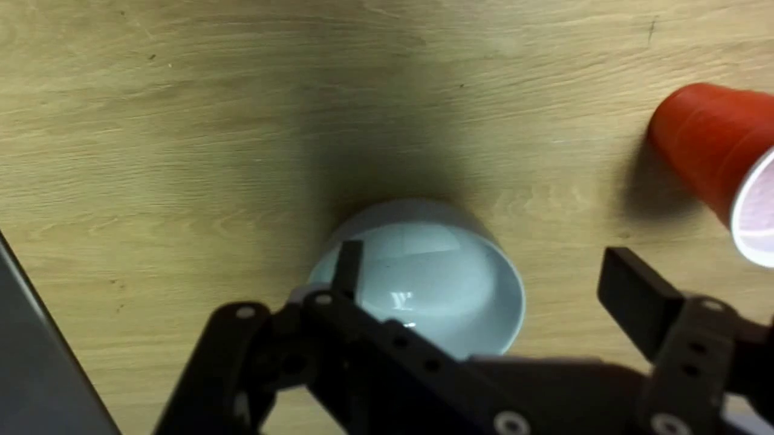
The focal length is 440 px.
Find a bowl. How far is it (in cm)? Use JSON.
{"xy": [436, 284], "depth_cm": 40.8}
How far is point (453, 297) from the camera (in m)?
0.413
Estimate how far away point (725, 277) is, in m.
0.421
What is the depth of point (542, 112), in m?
0.335
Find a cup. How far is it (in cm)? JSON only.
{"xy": [713, 139], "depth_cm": 26.9}
